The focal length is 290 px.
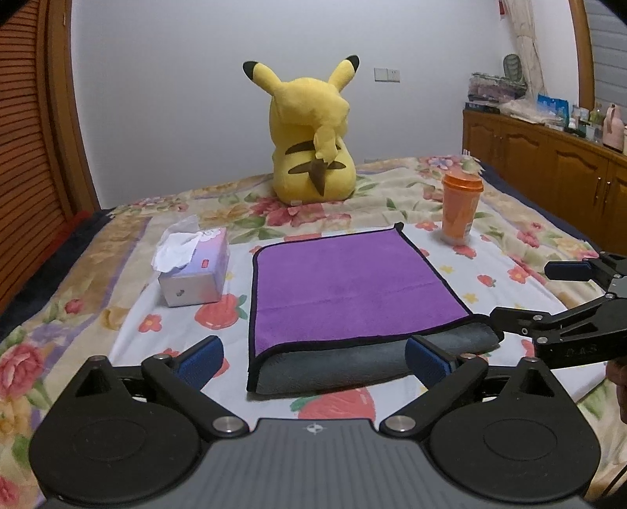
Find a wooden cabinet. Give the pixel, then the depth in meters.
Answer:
(549, 156), 1.038 meters

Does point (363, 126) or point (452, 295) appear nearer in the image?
point (452, 295)

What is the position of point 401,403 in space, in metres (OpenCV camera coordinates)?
(0.086, 0.134, 0.263)

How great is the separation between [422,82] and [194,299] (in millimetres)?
1883

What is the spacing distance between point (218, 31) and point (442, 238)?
1635 mm

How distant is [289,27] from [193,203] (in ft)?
4.076

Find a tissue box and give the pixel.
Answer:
[195, 270]

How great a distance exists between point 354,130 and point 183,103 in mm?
1043

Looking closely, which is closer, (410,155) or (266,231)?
(266,231)

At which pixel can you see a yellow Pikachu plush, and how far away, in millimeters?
(312, 145), 707 millimeters

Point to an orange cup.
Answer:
(461, 207)

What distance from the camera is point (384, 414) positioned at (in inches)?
10.08

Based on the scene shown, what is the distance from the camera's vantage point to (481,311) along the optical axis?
364 millimetres

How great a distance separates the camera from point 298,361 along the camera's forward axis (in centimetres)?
27.8

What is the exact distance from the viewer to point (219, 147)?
60.82 inches

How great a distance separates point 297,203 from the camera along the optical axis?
76.7 centimetres

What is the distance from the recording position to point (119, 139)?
1.357 metres

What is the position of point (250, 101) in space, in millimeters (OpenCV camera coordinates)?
(-377, -970, 1438)

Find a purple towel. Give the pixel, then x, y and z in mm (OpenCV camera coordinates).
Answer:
(345, 286), at (43, 22, 431)

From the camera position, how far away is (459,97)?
5.161ft

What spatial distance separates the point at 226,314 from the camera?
0.396m
